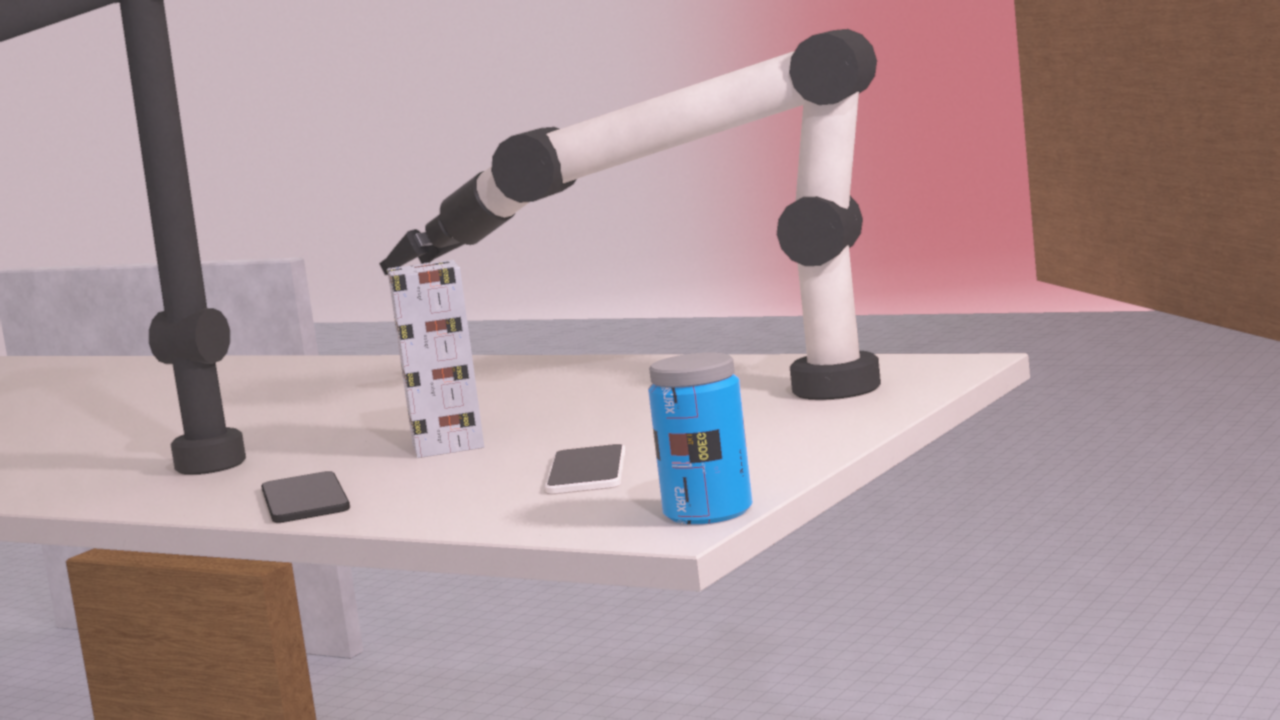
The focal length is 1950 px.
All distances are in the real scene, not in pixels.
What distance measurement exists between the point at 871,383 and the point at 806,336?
3.37 inches

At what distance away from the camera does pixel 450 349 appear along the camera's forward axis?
200.5 centimetres

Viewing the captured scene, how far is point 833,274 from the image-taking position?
2.05 metres

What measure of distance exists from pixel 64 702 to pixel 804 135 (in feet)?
7.41

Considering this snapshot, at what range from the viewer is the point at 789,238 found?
2.04m

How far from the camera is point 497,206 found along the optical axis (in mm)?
2121

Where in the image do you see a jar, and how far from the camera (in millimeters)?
(699, 438), 1625 millimeters

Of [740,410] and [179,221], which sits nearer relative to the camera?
[740,410]

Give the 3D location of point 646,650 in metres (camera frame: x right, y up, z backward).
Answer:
(0.012, -0.534, -3.584)

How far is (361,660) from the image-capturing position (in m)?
3.72

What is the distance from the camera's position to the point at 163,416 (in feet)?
7.91

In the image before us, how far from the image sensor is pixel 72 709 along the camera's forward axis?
363.9cm

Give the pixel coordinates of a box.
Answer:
[436,358]

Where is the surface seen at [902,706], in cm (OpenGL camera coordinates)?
(42.7, -56.4, -316.9)

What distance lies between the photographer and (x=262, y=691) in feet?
10.18

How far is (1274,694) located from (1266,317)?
2.73 meters

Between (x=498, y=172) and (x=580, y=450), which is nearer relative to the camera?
(x=580, y=450)

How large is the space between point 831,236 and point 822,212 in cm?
2.7
